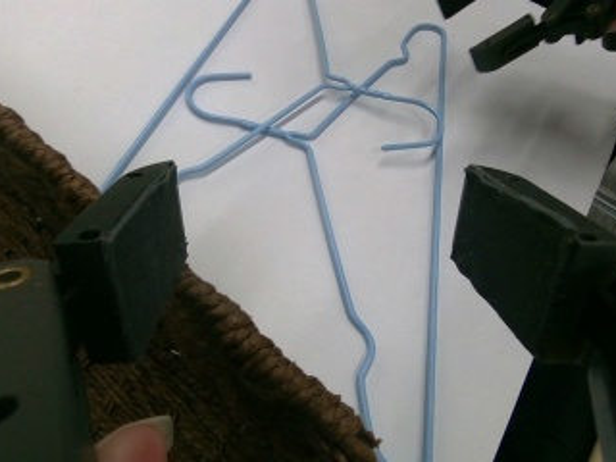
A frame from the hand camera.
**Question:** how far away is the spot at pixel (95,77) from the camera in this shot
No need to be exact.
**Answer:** I'd say 30 cm.

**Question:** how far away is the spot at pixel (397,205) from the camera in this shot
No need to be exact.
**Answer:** I'd say 30 cm.

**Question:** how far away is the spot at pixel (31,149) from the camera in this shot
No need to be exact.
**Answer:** I'd say 12 cm.

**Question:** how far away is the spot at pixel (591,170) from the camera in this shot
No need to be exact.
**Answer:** I'd say 35 cm.

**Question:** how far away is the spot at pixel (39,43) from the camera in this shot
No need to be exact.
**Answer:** I'd say 31 cm.

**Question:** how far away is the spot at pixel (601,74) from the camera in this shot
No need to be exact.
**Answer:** I'd say 43 cm.

